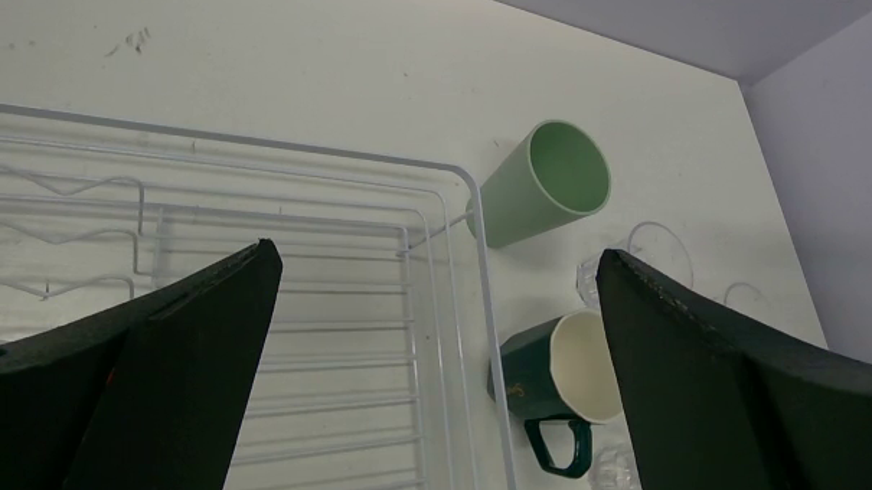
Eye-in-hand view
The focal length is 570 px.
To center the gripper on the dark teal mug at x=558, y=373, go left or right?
right
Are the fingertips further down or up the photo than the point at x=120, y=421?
up
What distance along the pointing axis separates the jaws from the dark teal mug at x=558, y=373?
approximately 7.7cm
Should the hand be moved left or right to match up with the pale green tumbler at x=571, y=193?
right
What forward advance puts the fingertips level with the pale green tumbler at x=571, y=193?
approximately 24.7cm
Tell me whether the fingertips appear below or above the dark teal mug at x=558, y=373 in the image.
above
